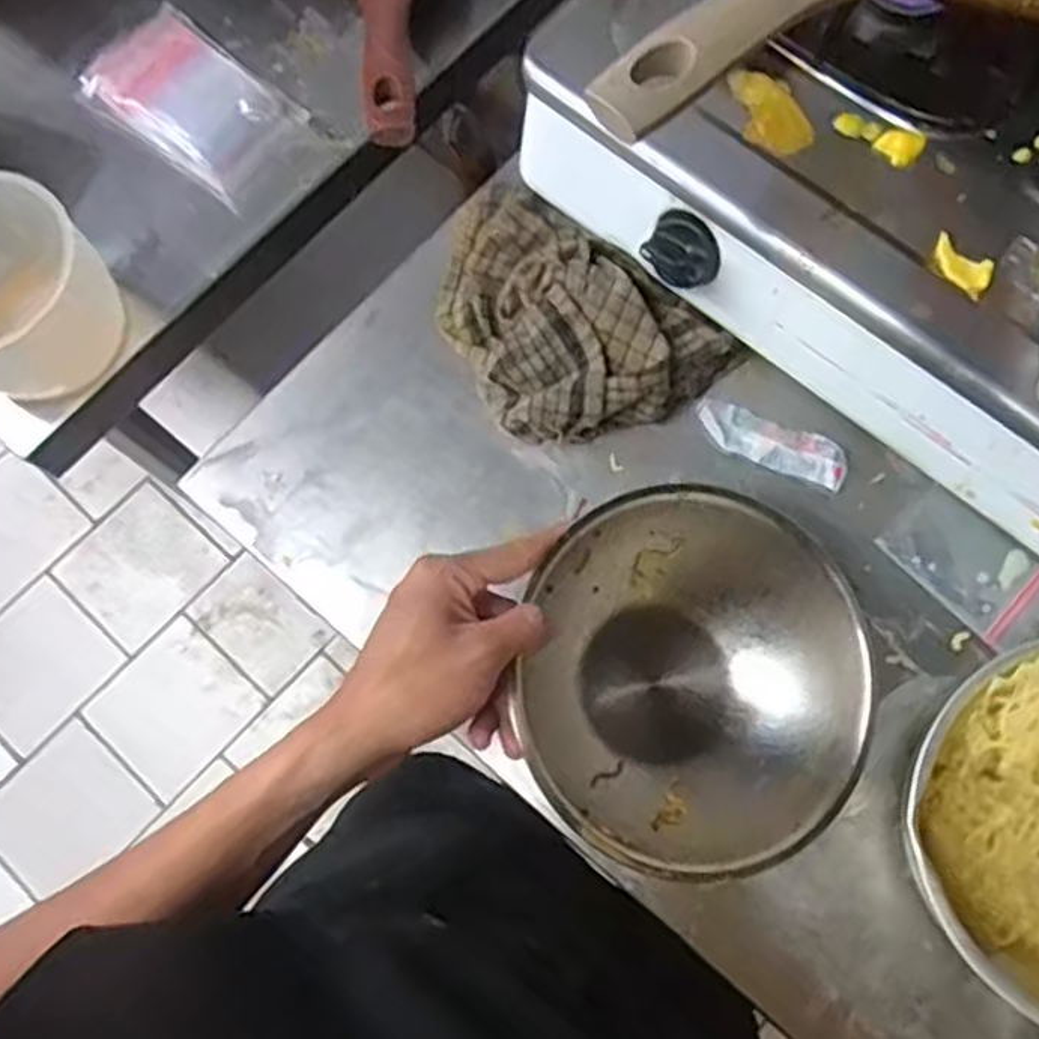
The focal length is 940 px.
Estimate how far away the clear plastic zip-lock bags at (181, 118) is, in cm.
64.6
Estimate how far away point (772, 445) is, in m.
0.582
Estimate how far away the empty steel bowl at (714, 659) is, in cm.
51.4
